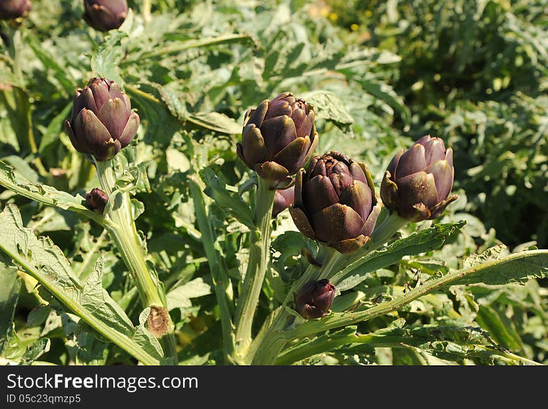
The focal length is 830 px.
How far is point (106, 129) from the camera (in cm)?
82.5
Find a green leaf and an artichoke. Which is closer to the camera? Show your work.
Green leaf: at (395, 253), depth ≈ 84.4 cm
Artichoke: at (335, 202), depth ≈ 74.2 cm
Comparison: 74.2 < 84.4
Closer: artichoke
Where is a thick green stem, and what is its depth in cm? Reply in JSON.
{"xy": [136, 257], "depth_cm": 87.8}
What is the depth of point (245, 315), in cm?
91.4
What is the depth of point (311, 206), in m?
0.757
